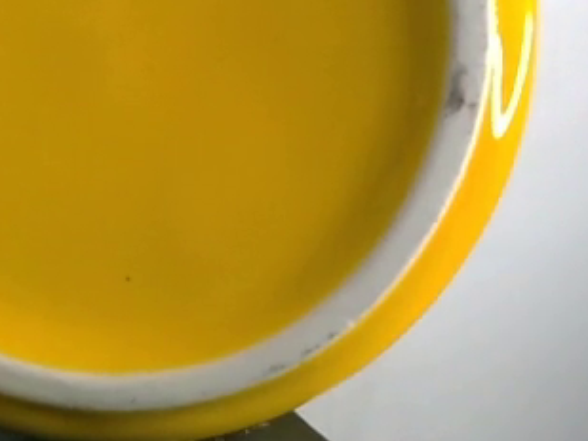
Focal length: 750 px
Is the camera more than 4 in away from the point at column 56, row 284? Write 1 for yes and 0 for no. 0
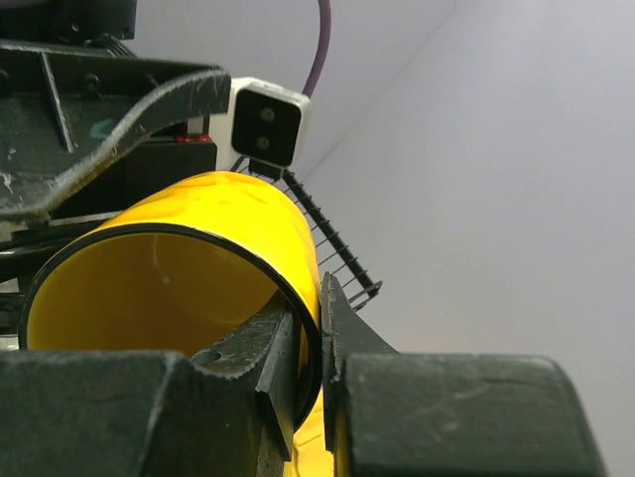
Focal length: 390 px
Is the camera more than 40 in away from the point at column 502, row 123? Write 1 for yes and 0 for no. 0
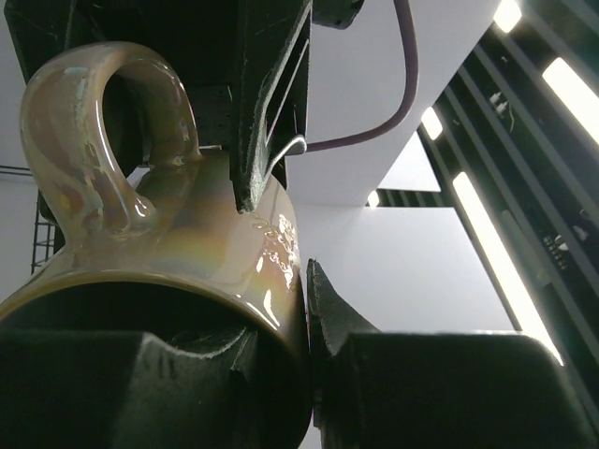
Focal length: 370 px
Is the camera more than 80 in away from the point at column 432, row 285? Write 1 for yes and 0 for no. 0
